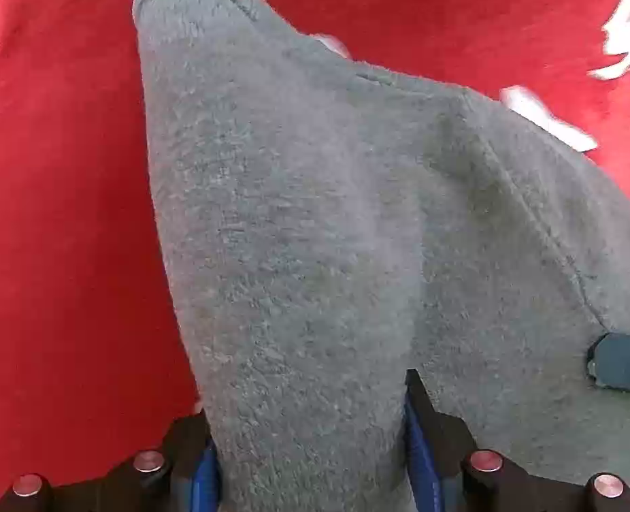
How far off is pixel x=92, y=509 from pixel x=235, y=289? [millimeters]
64 mm
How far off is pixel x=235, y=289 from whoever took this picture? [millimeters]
104 mm
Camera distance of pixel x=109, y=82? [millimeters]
197 mm
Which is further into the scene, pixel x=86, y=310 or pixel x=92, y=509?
pixel x=86, y=310
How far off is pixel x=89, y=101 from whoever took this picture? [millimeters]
193 mm
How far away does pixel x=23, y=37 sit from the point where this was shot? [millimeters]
175 mm
